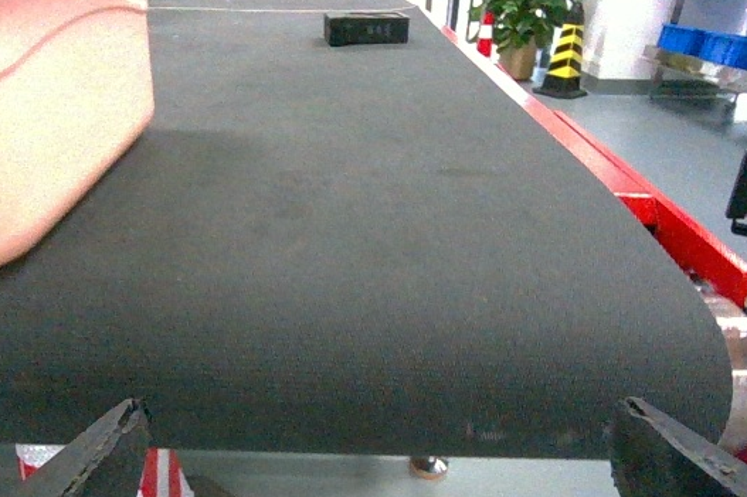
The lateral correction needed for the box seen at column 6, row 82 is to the left.
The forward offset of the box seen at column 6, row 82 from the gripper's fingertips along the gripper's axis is 7.3 in.
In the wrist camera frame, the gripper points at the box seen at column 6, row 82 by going up.
